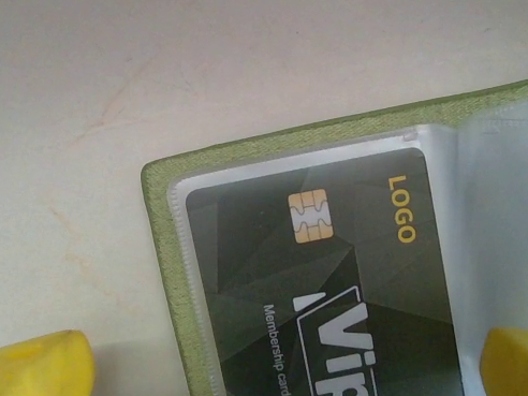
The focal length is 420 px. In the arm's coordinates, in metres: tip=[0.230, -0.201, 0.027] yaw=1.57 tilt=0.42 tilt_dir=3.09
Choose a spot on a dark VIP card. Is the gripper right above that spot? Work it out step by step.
Dark VIP card: at (353, 313)
Spot straight below the gripper: (284, 340)
Gap right in the image ≈ 0.016 m
Gap up in the image ≈ 0.006 m
Image right, in the arm's axes = (cos(yaw), sin(yaw)) = (cos(1.57), sin(1.57)) = (0.001, 1.000)
Image up, in the arm's axes = (-sin(yaw), cos(yaw)) = (-1.000, 0.001)
Move = gap right × image right + gap up × image up = 0.016 × (0.001, 1.000) + 0.006 × (-1.000, 0.001) = (-0.006, 0.016) m
New position = tip + move = (0.230, -0.201) + (-0.006, 0.016) = (0.224, -0.185) m
Distance to move = √((-0.006)² + 0.016²) = 0.017 m
Lined up (within 0.02 m)? 0.017 < 0.02, so yes
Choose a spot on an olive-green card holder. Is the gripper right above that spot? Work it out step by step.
Olive-green card holder: at (184, 297)
Spot straight below the gripper: (284, 340)
Gap right in the image ≈ -0.025 m
Gap up in the image ≈ 0.010 m
Image right, in the arm's axes = (cos(yaw), sin(yaw)) = (cos(1.57), sin(1.57)) = (0.001, 1.000)
Image up, in the arm's axes = (-sin(yaw), cos(yaw)) = (-1.000, 0.001)
Move = gap right × image right + gap up × image up = -0.025 × (0.001, 1.000) + 0.010 × (-1.000, 0.001) = (-0.010, -0.025) m
New position = tip + move = (0.230, -0.201) + (-0.010, -0.025) = (0.220, -0.226) m
Distance to move = √((-0.010)² + (-0.025)²) = 0.027 m
Lined up (within 0.02 m)? 0.027 ≥ 0.02, so no
